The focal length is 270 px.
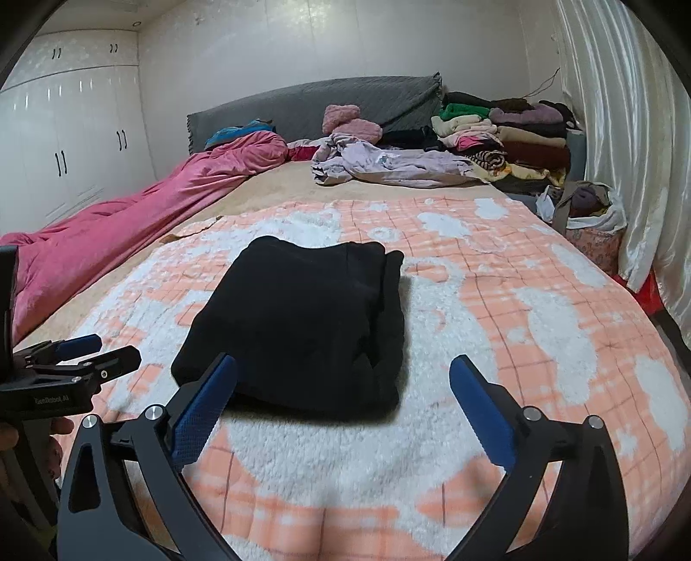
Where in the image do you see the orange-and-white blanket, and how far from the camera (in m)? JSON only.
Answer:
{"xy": [539, 337], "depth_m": 0.221}

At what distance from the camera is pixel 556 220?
1.008 m

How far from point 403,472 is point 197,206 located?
102.7cm

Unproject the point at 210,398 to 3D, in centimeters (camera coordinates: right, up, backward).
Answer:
(-4.9, -4.2, -8.2)

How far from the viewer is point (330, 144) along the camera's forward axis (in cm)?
105.4

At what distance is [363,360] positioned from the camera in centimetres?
18.0

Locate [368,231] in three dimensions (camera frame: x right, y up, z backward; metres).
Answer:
(0.046, 0.099, -0.493)

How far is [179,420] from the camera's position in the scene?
62mm

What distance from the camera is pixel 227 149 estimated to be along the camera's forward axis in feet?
4.307

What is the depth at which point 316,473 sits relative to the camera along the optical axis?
15.5 cm

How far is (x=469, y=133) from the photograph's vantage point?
4.202 ft

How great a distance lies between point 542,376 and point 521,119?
175.0 centimetres

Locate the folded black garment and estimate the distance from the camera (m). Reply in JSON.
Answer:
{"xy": [302, 327], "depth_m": 0.213}

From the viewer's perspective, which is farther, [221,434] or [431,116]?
[431,116]

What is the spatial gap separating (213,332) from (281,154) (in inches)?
64.17

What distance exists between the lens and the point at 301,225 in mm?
548

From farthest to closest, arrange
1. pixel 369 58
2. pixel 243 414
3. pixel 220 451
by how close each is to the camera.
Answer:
pixel 369 58 > pixel 243 414 > pixel 220 451

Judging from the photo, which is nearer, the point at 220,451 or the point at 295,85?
the point at 220,451

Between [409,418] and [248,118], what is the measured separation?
2.300 metres
